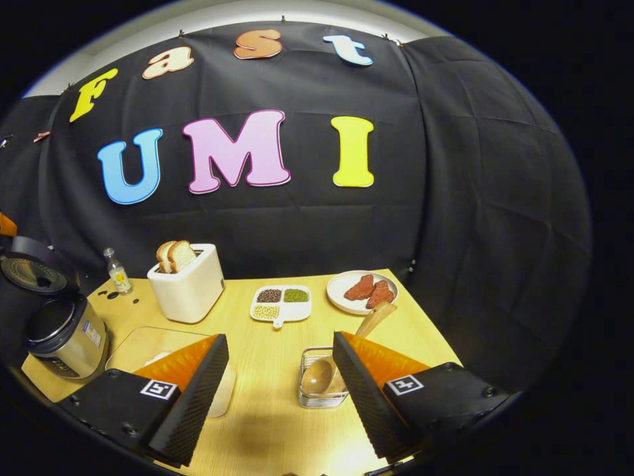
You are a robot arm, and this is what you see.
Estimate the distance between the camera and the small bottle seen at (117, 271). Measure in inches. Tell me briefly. I'd estimate 18.0 in.
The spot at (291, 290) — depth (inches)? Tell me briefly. Looks like 22.7 in.
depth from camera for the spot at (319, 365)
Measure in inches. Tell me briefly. Roughly 10.0 in.
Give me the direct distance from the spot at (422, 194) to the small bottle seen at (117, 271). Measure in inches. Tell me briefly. About 48.5 in apart.
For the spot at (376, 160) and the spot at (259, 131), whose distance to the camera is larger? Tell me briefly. The spot at (376, 160), it's more distant.
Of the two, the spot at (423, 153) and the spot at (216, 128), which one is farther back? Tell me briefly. I think the spot at (423, 153).
